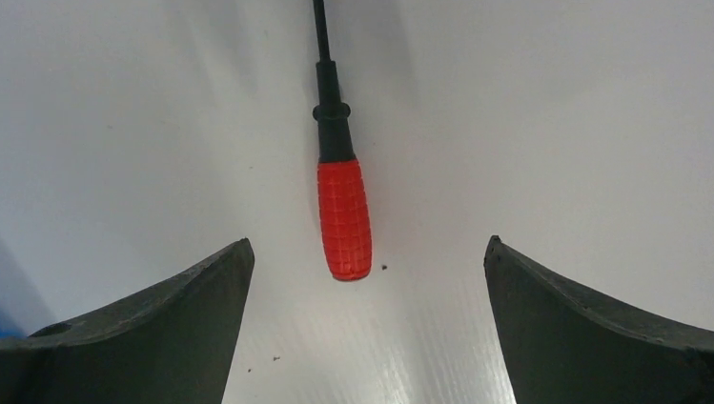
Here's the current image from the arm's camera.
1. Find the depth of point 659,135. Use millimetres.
About 184 mm.
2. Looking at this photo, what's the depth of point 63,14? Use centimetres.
Somewhere near 18.2 cm.
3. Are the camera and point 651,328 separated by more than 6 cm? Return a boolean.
True
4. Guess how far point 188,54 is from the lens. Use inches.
Maybe 7.2 in.
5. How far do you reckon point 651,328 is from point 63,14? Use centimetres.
Estimated: 23.6 cm.
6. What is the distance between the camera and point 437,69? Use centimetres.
Point 437,69 sits about 18.0 cm away.
